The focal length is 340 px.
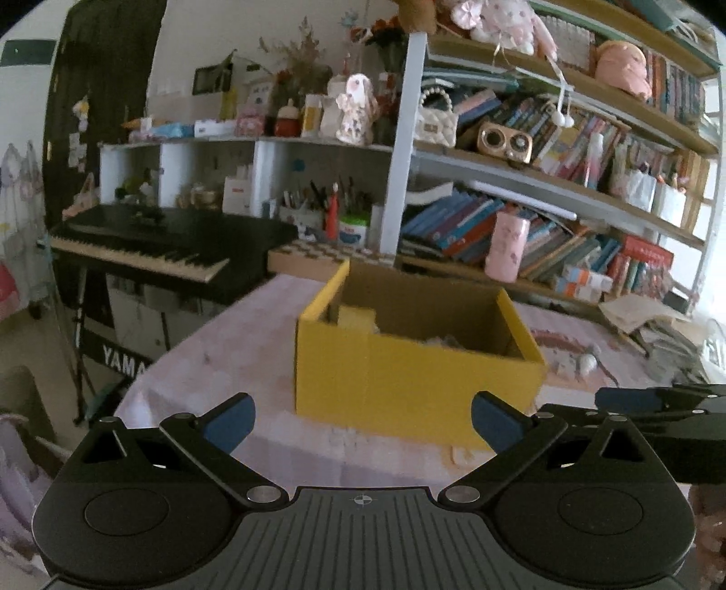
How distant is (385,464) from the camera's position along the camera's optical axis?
0.307m

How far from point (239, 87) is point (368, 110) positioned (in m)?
0.629

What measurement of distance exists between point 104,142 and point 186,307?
1.090 m

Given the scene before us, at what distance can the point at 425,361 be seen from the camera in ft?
0.974

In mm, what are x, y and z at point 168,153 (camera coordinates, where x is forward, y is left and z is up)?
(925, 673, 547)

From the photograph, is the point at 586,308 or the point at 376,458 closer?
the point at 376,458

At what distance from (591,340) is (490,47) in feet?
2.376

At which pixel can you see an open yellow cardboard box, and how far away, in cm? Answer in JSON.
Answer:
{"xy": [409, 377], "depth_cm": 30.6}

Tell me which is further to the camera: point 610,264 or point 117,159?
point 117,159

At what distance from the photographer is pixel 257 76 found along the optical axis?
0.952 meters

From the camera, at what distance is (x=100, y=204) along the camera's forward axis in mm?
1039

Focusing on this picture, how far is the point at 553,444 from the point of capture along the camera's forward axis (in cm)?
7.5

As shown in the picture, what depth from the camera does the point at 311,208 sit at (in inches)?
38.76

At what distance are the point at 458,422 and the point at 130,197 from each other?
55.39 inches

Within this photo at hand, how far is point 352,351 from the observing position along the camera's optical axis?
30.4 centimetres

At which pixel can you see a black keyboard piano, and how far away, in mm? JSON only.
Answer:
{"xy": [150, 245], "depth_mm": 750}

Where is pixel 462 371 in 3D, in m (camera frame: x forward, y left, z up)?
(0.296, -0.088, -0.053)

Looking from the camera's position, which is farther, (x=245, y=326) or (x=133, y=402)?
(x=245, y=326)

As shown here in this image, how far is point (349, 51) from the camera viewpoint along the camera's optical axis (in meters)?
0.806
